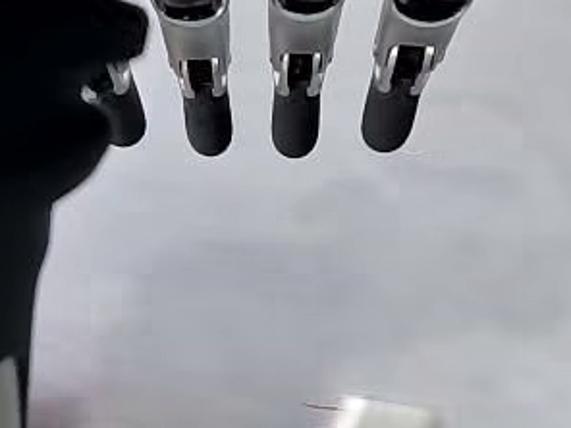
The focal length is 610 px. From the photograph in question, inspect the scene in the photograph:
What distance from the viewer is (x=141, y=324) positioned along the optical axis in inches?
14.97

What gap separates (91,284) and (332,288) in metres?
0.170

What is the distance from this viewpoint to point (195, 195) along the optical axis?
36.7 centimetres

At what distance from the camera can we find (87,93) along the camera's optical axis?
134mm

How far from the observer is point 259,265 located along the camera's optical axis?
0.405 m

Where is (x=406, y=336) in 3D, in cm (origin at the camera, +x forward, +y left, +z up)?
(48.6, -9.4, -9.7)

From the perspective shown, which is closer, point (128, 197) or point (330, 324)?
point (128, 197)

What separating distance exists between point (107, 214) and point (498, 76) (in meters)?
0.276

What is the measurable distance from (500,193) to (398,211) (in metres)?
0.090

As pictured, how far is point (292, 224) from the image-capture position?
1.330 feet

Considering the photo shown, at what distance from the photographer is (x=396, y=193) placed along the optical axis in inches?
17.04

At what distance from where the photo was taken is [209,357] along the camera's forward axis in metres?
0.412

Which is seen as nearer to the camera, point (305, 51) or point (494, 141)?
point (305, 51)

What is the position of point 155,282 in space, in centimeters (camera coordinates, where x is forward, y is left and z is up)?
(37.5, 8.2, -4.3)

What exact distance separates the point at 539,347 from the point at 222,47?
1.669 feet

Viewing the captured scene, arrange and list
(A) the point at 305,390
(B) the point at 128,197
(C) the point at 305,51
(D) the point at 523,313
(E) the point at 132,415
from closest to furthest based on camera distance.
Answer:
(C) the point at 305,51 → (B) the point at 128,197 → (E) the point at 132,415 → (A) the point at 305,390 → (D) the point at 523,313

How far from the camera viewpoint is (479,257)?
49.0 centimetres

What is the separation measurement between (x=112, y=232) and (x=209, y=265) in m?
0.067

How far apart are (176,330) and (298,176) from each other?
0.128m

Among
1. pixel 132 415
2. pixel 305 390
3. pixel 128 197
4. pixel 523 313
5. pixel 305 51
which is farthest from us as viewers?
pixel 523 313

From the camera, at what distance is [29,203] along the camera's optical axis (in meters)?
0.071

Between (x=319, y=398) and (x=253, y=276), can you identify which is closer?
(x=253, y=276)

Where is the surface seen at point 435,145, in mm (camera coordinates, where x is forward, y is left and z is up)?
(433, -100, 46)
